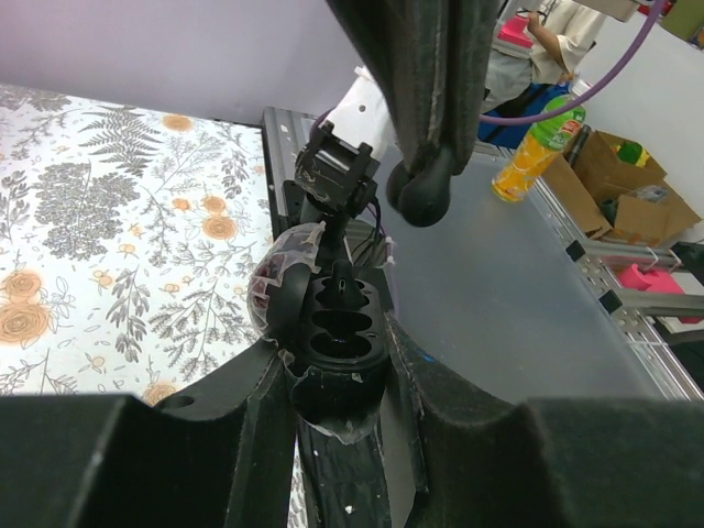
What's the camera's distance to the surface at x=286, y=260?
About 10.1 cm.
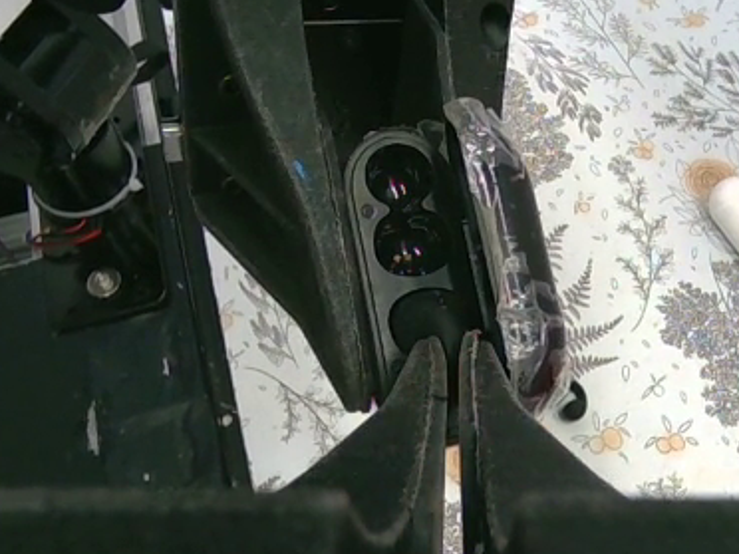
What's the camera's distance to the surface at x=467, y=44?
About 17.1 cm.
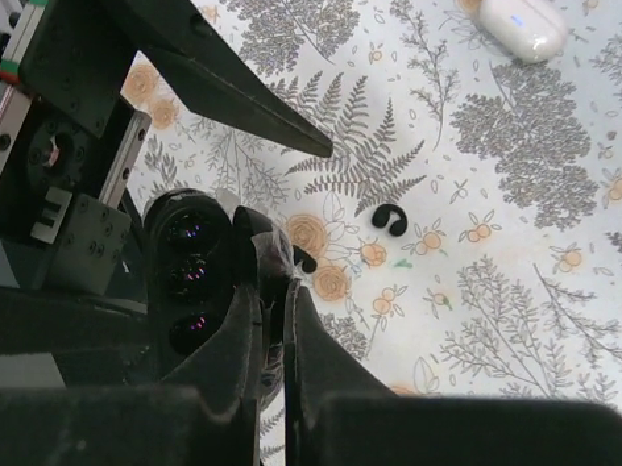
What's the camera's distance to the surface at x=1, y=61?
About 15.1 cm.
